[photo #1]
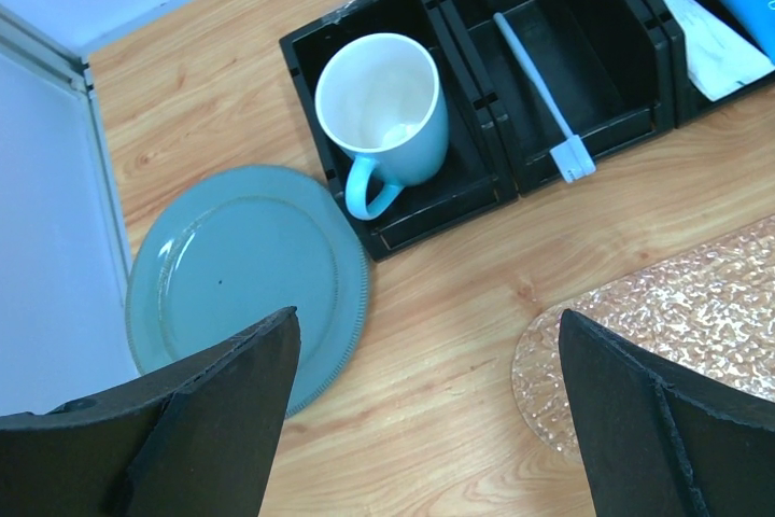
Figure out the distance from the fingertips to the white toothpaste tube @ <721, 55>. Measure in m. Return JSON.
{"result_m": 0.305}
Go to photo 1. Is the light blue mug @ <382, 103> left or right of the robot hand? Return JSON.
{"result": "left"}
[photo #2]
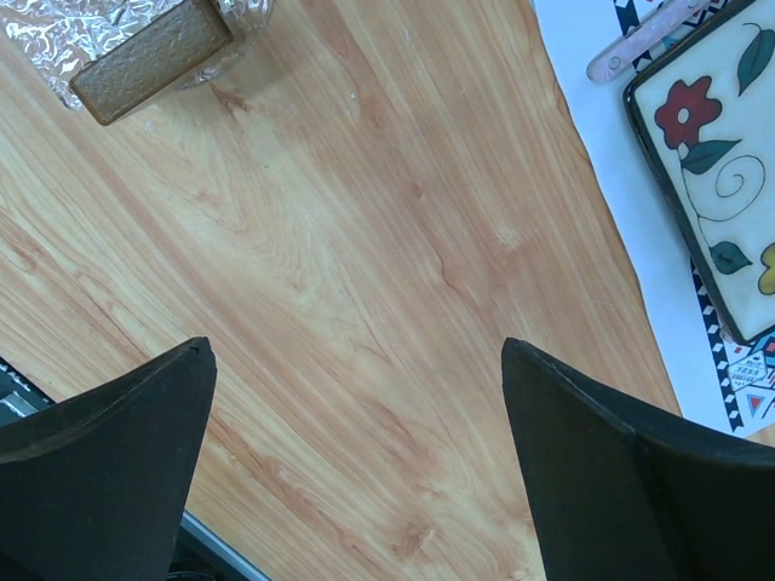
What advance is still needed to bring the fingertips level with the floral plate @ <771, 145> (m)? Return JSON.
{"result_m": 0.177}
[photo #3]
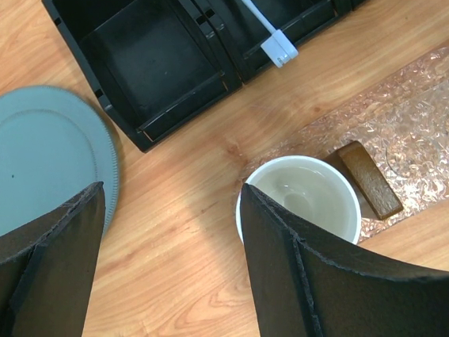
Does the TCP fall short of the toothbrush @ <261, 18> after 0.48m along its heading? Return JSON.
{"result": false}
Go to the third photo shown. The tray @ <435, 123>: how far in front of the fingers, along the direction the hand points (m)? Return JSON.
{"result_m": 0.137}
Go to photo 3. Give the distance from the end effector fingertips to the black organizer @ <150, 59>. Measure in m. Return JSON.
{"result_m": 0.270}
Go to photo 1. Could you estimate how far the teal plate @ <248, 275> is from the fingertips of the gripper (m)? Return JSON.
{"result_m": 0.296}
